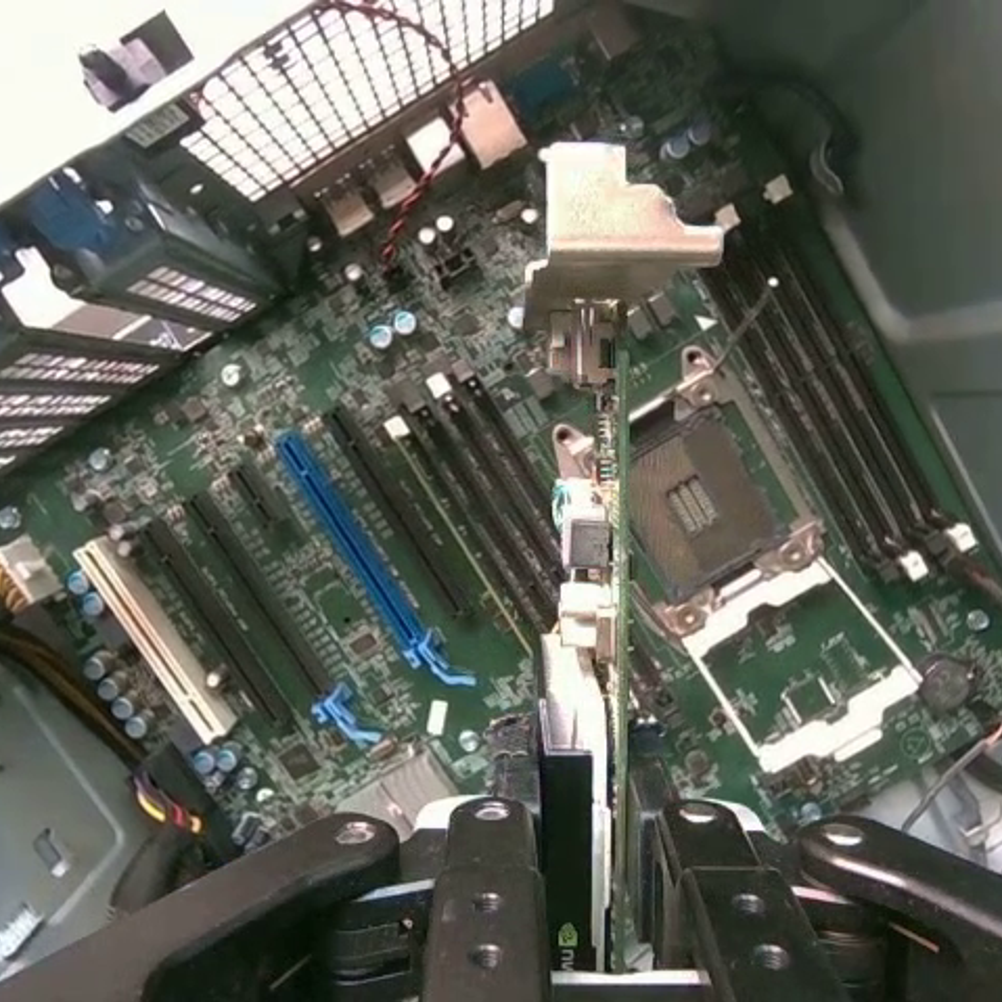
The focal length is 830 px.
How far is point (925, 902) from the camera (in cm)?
9.1
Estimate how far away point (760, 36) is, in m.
0.269
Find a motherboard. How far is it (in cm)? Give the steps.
Pixel: (308, 544)
Edge pixels: (192, 766), (869, 326)
Apparent span = √((869 − 192)² + (766 − 326)²) = 807 px
Actual span ≈ 30.6 cm
Depth = focal length × actual span ÷ apparent span = 830 × 30.6 ÷ 807 = 31.5 cm
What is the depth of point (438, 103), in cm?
26.2
